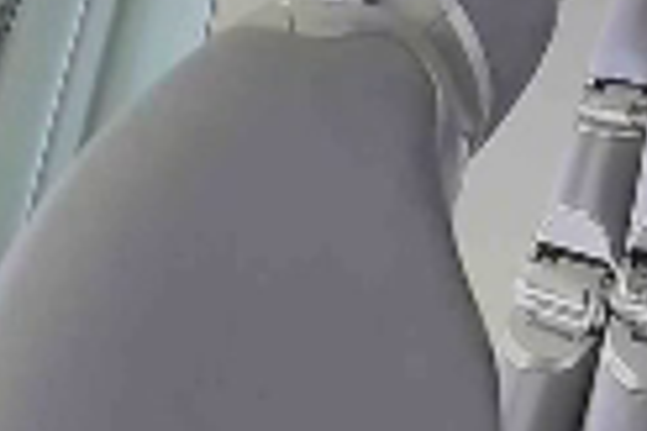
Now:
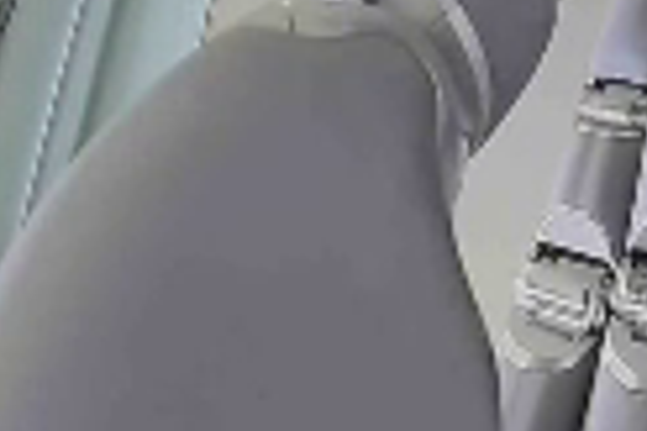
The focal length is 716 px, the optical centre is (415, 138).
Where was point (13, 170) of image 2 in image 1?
[16, 174]
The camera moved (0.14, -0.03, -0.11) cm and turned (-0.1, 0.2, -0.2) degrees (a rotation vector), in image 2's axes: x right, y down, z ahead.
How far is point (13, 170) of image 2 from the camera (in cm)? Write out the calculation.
In image 1: (16, 174)
Lens distortion: too large to triangulate
Depth ≈ 171.9 cm
